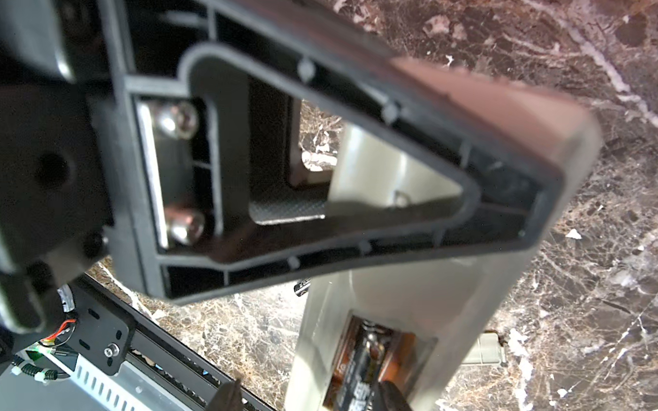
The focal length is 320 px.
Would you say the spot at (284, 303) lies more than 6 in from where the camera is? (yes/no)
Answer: Yes.
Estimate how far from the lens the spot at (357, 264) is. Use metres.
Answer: It's about 0.069 m away.
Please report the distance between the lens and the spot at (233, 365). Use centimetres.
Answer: 30.4 cm, roughly.
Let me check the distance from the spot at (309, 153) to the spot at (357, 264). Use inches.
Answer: 7.9 in or so.
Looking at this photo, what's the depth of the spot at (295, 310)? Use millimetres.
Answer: I'd estimate 283 mm.
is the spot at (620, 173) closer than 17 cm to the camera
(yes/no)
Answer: No.
